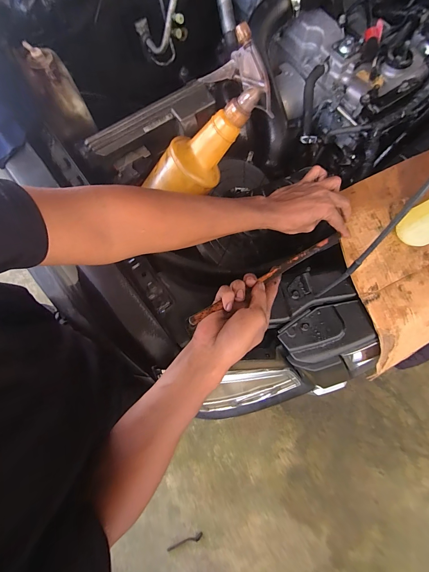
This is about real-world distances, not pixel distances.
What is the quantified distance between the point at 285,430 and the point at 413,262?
1265 millimetres

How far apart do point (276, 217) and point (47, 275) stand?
0.445 metres

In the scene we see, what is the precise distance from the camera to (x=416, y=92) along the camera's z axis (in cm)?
58.3

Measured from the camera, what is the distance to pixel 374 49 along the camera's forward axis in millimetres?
595

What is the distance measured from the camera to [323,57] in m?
0.608

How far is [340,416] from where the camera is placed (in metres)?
1.455

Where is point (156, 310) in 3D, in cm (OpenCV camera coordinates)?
(-9.2, 3.9, 44.2)

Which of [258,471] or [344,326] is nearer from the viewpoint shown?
[344,326]

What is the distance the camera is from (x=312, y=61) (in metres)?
0.641

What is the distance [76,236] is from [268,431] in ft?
5.044

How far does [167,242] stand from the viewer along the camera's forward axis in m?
0.353

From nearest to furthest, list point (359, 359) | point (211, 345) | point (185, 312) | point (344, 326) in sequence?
point (211, 345) → point (185, 312) → point (344, 326) → point (359, 359)

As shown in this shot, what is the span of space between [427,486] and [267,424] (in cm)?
78.4

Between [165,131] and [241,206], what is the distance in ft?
0.690

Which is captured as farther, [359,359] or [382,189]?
[359,359]

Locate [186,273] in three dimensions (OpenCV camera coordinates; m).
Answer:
(-0.050, -0.021, 0.491)

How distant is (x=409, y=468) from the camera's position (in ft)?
4.531

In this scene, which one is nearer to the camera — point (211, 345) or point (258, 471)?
point (211, 345)

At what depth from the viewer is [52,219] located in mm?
261

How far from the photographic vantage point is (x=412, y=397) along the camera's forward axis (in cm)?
144.6

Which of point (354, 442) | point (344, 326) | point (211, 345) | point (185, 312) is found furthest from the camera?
point (354, 442)

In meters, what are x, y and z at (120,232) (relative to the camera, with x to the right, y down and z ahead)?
(-0.107, -0.061, 0.314)

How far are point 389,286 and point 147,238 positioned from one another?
0.441 m
